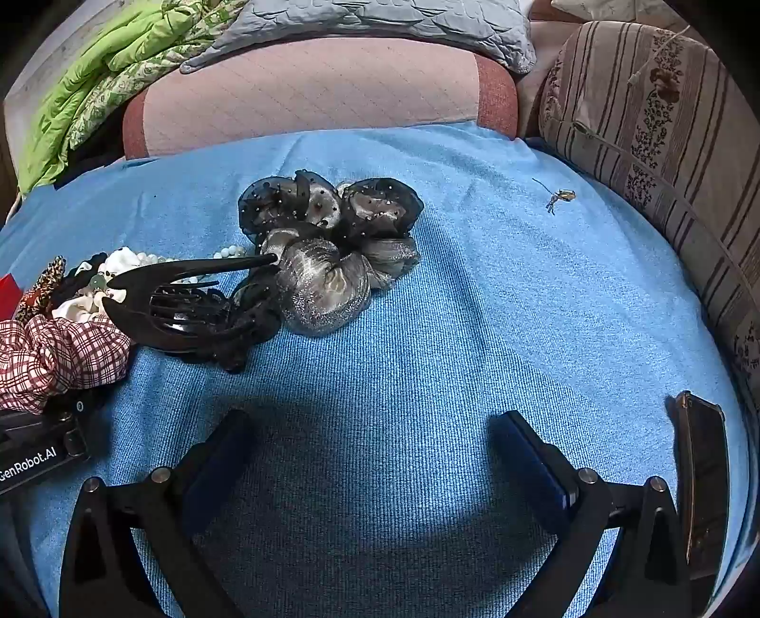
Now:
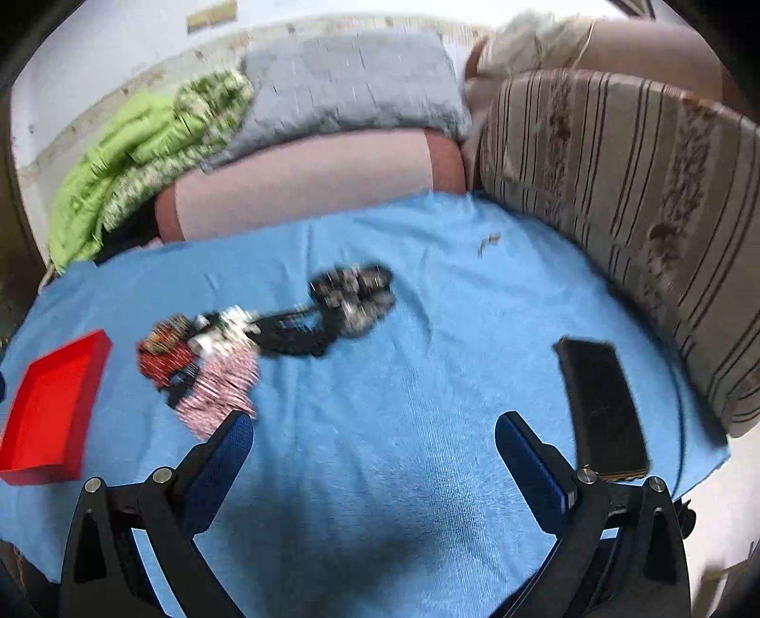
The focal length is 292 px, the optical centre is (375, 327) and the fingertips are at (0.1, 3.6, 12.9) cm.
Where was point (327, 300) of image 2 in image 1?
[267, 241]
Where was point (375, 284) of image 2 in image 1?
[378, 216]
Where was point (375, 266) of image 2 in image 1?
[384, 183]
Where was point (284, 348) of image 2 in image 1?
[158, 337]
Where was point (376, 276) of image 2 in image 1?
[383, 199]
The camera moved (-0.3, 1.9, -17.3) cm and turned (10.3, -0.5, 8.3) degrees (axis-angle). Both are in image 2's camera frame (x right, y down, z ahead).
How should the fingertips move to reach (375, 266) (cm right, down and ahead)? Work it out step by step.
Same point in image 1: (384, 183)
Lens distortion: too large to triangulate
Estimated depth ≈ 32.3 cm
Right of the camera ≈ 0.0 cm
Down from the camera ≈ -6.9 cm
Offset = (right, down, depth) - fingertips = (0.0, -6.9, 32.3) - (0.1, 3.6, 12.9) = (-0.1, -10.5, 19.4) cm
Between the fingers? no
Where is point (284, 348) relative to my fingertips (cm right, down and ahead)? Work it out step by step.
Same point in image 1: (158, 337)
Lens distortion: too large to triangulate
Estimated depth ≈ 27.4 cm
Right of the camera ≈ -8.8 cm
Down from the camera ≈ 2.0 cm
Offset = (right, down, depth) - fingertips = (-8.8, 2.0, 27.4) - (0.1, 3.6, 12.9) = (-8.9, -1.6, 14.5) cm
Between the fingers? no
